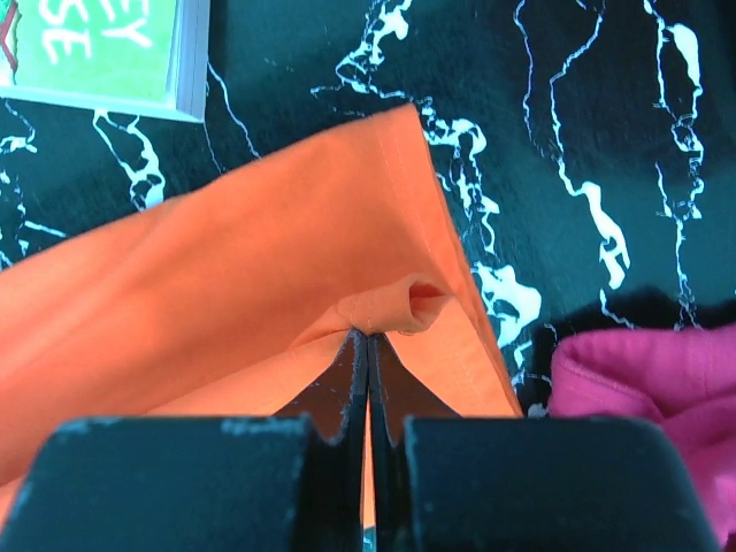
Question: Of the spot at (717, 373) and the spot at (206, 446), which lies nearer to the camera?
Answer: the spot at (206, 446)

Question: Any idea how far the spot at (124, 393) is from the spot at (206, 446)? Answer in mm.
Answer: roughly 189 mm

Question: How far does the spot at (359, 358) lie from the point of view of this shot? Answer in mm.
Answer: roughly 115 mm

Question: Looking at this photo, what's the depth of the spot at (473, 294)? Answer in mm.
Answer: roughly 192 mm

